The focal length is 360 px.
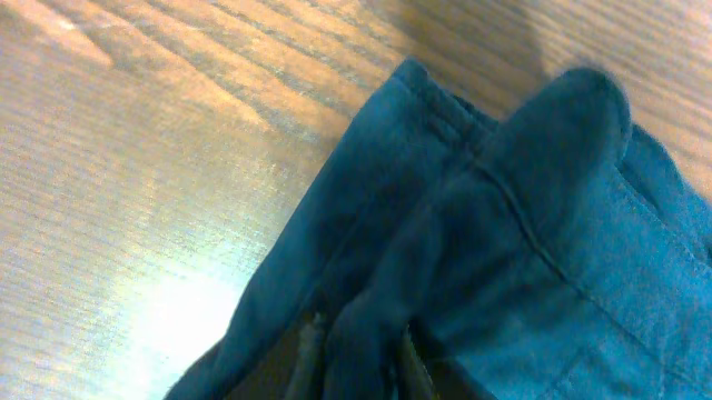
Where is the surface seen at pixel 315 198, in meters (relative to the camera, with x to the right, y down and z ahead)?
(-0.019, -0.001, 0.159)

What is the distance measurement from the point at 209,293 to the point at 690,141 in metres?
0.240

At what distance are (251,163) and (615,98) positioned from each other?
0.174 metres

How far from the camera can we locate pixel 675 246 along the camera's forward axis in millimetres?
167

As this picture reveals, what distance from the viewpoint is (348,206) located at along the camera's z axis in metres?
0.156

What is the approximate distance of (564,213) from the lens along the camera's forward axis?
163mm

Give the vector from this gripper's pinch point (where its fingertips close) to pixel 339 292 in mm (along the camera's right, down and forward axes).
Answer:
(-7, 5, 56)

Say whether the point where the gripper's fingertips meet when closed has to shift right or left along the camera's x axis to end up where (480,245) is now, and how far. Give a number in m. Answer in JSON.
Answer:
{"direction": "right", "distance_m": 0.055}

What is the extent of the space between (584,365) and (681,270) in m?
0.064

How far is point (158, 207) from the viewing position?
0.158 meters

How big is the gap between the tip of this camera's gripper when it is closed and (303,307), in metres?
0.062

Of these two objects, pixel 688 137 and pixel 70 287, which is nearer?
pixel 70 287

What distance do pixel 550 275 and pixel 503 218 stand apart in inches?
1.35

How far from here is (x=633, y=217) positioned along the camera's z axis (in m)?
0.166

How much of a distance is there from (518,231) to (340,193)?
81mm

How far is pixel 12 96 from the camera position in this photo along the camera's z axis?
0.506 feet

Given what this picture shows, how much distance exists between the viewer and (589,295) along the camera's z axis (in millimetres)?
164

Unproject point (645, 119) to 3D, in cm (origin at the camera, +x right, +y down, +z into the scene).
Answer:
(14.0, -4.0, 17.4)

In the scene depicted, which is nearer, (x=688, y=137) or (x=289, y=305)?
(x=289, y=305)

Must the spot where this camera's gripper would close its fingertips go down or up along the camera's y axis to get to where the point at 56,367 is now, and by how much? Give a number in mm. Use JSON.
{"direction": "down", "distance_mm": 38}

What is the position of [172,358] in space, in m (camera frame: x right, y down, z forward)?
(-0.082, 0.070, 0.158)

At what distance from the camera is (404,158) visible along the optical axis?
159 mm

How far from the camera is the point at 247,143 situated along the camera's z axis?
0.161m

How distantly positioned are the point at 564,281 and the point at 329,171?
0.118 meters
